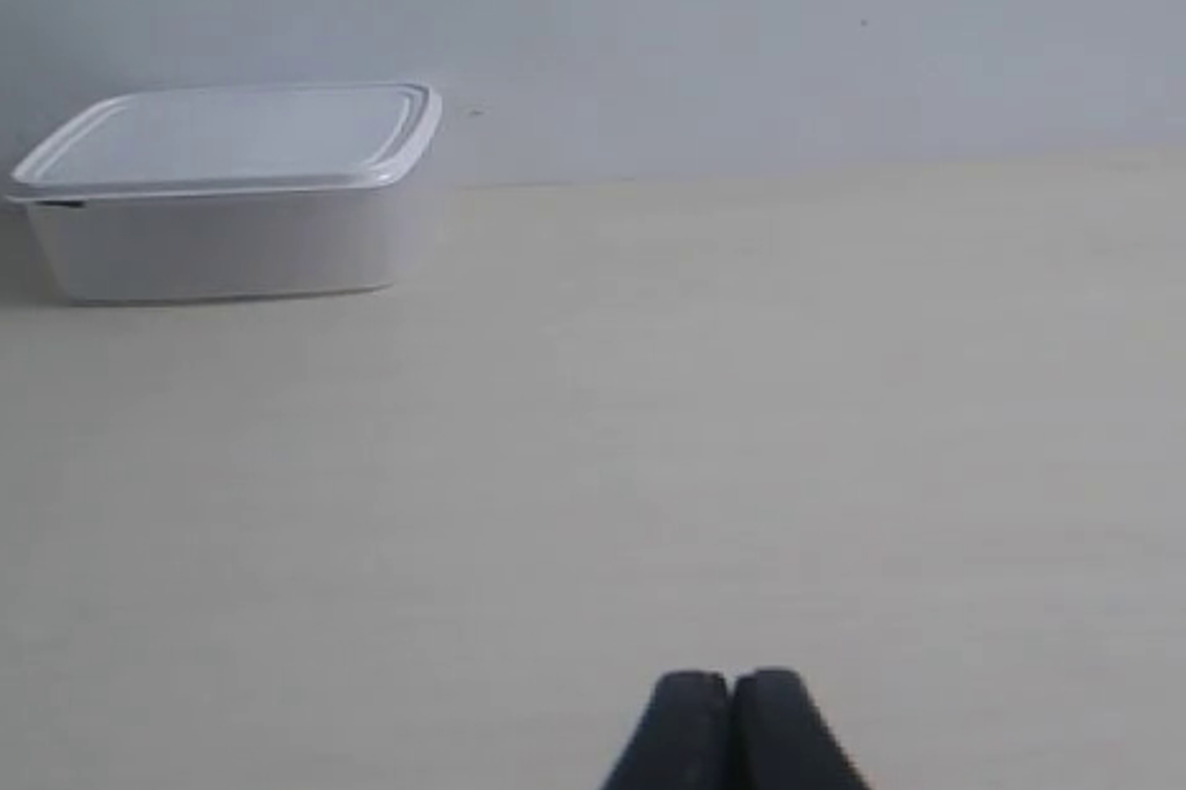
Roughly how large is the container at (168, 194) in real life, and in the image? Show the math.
Actual size: about 18.2 cm
Edges: (8, 200), (417, 188)
Size in pixels = sqrt((417 - 8)^2 + (200 - 188)^2) = 409 px
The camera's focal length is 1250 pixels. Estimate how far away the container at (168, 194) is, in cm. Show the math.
Distance = focal length * actual size / size in pixels = 1250 * 18.2 / 409 = 55.6 cm
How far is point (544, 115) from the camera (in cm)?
69.5
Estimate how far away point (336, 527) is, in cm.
45.0
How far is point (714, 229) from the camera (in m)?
0.650
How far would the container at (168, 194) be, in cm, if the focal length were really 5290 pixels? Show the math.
Distance = focal length * actual size / size in pixels = 5290 * 18.2 / 409 = 235.4 cm
